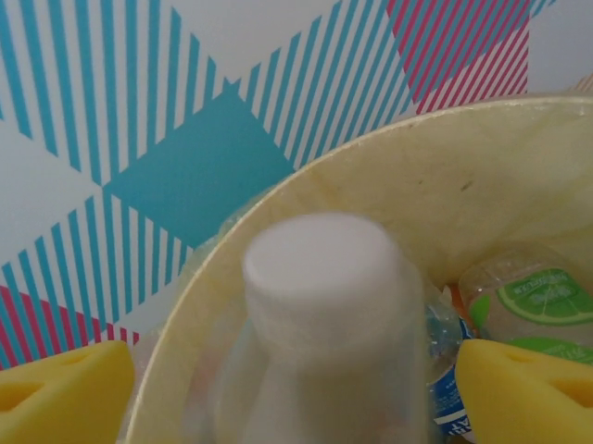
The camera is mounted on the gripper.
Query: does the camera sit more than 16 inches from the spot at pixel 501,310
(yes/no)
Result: no
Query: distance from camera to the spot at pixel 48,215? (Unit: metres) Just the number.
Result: 0.191
